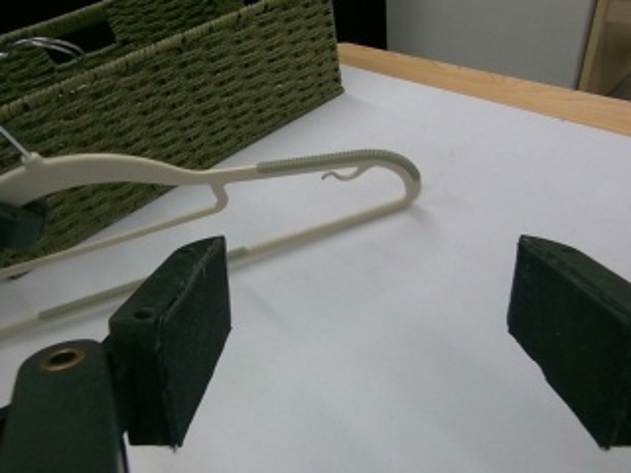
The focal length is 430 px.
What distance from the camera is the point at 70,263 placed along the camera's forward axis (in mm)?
357

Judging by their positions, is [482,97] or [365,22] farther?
[365,22]

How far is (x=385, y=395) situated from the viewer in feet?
0.734

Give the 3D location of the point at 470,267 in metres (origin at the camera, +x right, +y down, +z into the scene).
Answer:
(0.100, 0.020, 0.274)

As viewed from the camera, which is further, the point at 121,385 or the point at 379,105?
the point at 379,105

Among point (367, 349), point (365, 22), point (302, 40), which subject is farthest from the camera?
point (365, 22)

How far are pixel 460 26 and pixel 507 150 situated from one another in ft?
4.401

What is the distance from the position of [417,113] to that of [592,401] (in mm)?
388

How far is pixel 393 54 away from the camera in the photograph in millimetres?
589

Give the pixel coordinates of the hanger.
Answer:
(330,164)

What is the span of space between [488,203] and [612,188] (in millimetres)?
88

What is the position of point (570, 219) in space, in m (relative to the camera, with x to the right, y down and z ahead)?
(0.175, -0.012, 0.285)

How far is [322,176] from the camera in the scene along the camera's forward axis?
0.376m

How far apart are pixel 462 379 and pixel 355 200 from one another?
169 millimetres

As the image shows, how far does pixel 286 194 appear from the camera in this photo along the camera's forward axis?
0.369 meters

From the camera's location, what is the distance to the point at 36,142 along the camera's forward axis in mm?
323

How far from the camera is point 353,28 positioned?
4.616 ft

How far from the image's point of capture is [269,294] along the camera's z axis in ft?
0.955
